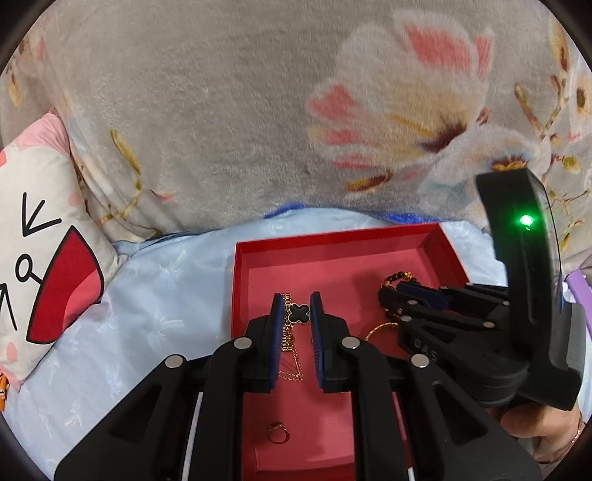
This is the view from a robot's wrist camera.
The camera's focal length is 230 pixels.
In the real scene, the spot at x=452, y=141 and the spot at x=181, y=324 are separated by 13.8 inches, point to point.
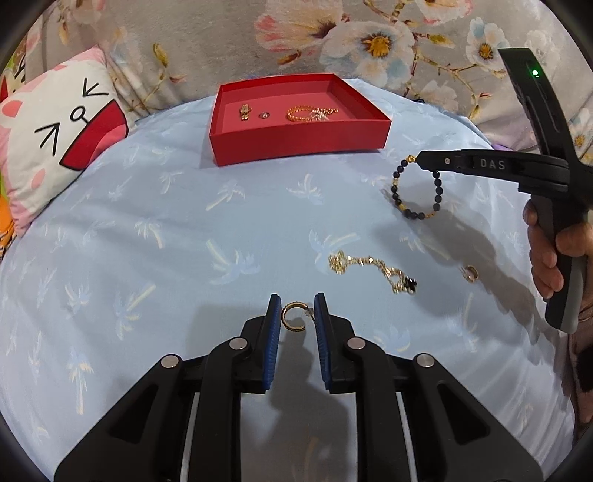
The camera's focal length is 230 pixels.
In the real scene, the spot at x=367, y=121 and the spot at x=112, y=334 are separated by 14.0 inches, point to point.
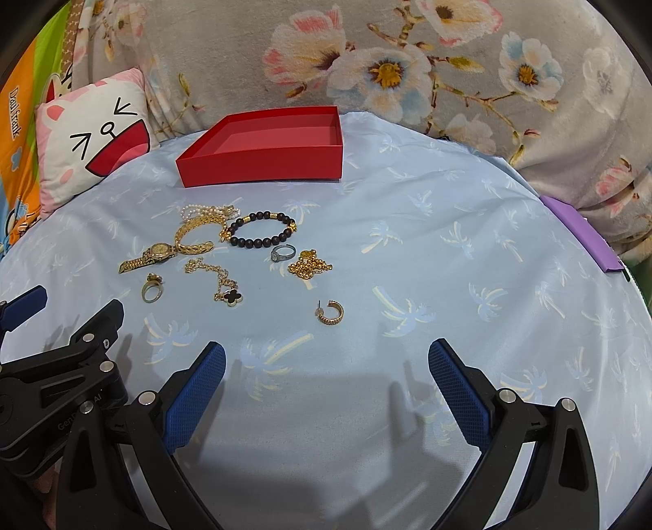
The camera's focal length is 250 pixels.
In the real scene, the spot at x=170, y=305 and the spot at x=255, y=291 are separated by 2.8 inches, point to point.
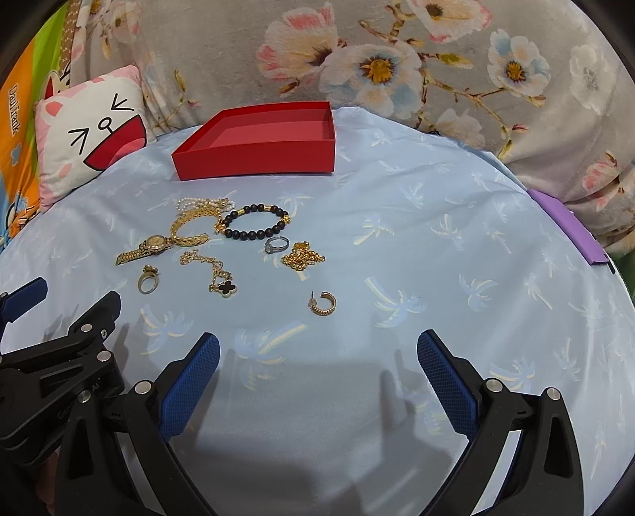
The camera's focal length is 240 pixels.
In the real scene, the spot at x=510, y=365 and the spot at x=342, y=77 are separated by 21.8 inches, point to point.
